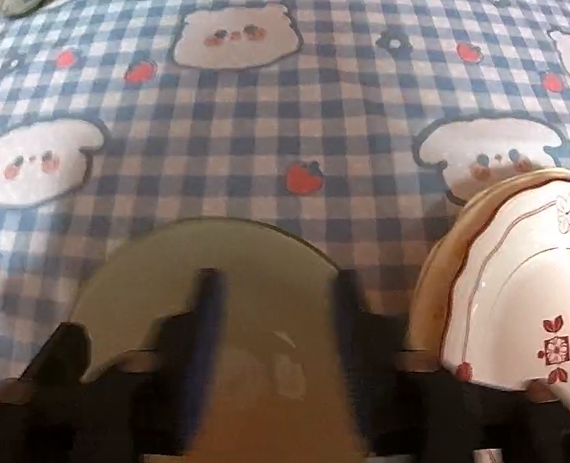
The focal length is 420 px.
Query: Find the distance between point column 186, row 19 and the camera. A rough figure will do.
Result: 12 inches.
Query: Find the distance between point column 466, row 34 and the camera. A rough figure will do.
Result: 12 inches.
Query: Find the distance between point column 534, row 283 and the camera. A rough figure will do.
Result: 8 inches.
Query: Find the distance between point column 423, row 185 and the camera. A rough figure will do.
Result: 10 inches.
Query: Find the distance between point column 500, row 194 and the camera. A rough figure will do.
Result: 8 inches.
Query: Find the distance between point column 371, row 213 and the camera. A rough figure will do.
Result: 9 inches.
